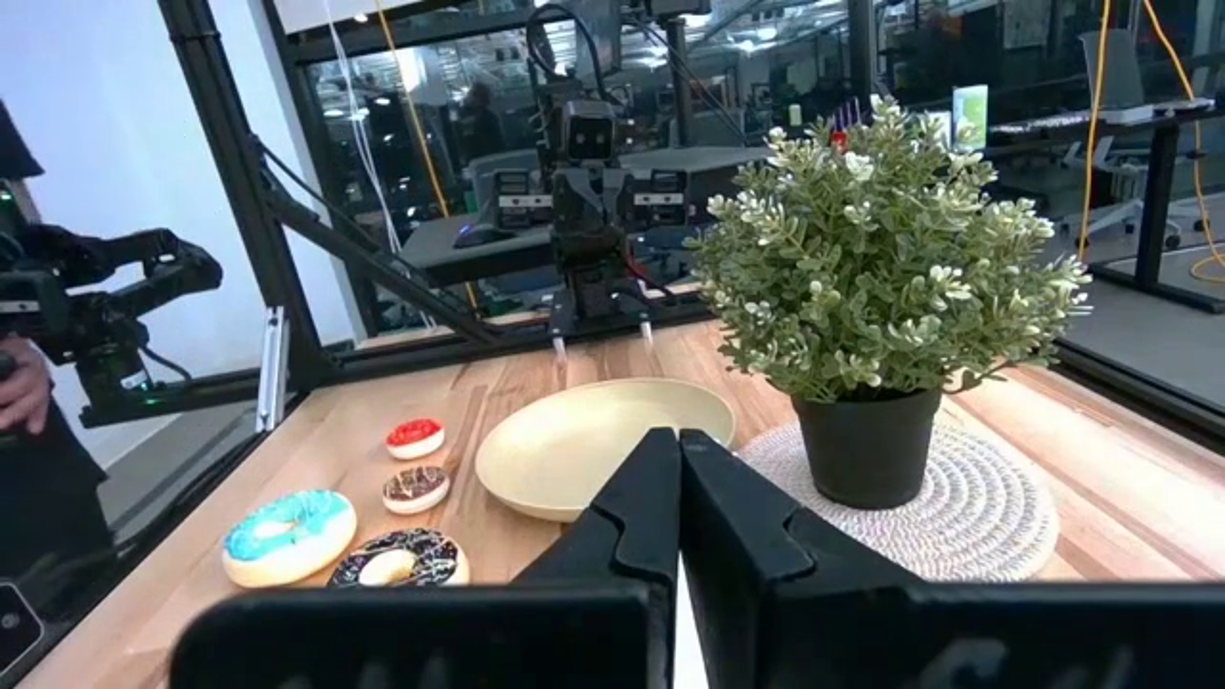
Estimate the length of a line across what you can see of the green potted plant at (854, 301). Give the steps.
Real size ≈ 16.3 cm
Endpoints: (774, 383), (989, 165)
Size in pixels = √((989 - 774)² + (383 - 165)²) = 306 px
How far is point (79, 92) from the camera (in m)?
2.670
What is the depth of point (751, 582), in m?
0.064
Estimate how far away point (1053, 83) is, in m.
3.496
